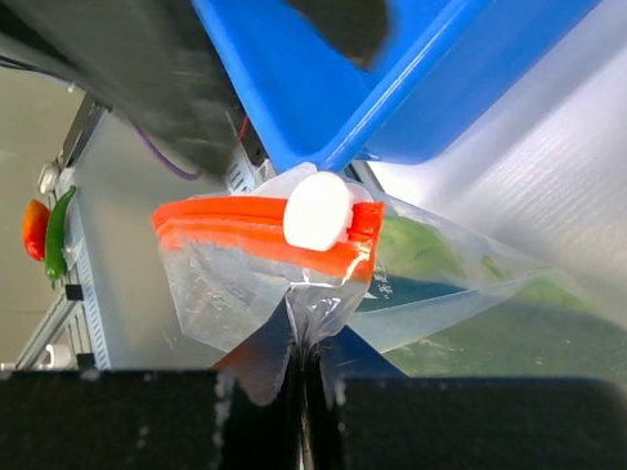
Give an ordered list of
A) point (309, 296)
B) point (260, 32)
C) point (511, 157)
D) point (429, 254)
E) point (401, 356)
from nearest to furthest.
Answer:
point (309, 296)
point (401, 356)
point (429, 254)
point (511, 157)
point (260, 32)

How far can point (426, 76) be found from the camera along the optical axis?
26.6cm

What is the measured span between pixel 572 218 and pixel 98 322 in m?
0.641

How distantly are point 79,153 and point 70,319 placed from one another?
11.37 inches

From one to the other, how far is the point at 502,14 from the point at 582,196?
4.74 inches

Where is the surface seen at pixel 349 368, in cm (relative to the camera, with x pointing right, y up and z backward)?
(0.6, -2.3, -8.7)

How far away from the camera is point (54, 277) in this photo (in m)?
0.817

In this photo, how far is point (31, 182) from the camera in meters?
1.306

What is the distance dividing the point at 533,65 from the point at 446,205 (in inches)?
4.36

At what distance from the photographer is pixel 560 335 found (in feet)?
0.860

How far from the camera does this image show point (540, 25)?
30.0 cm

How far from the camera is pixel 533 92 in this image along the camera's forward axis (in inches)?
13.33

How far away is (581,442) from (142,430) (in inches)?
1.12

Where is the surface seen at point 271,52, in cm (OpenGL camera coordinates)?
(-3.4, 14.7, -40.6)

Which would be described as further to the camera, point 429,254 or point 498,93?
point 498,93

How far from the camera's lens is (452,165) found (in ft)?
1.228

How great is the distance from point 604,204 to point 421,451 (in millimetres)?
317

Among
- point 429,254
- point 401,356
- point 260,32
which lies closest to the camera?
point 401,356

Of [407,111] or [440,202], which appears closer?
[407,111]

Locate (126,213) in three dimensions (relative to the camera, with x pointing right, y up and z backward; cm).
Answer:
(-26.9, 3.1, -72.2)

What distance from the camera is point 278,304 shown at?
0.130 meters

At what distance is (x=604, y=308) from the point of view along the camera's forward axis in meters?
0.292
